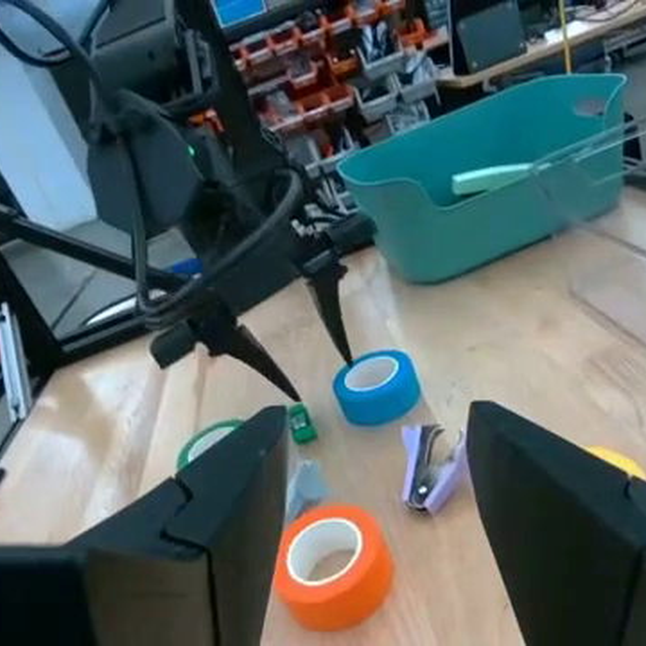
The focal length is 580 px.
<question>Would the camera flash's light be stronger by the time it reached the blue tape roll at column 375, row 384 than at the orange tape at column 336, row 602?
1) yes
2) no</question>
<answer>2)</answer>
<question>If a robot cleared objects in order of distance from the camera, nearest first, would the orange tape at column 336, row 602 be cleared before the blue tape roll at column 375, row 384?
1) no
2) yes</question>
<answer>2)</answer>
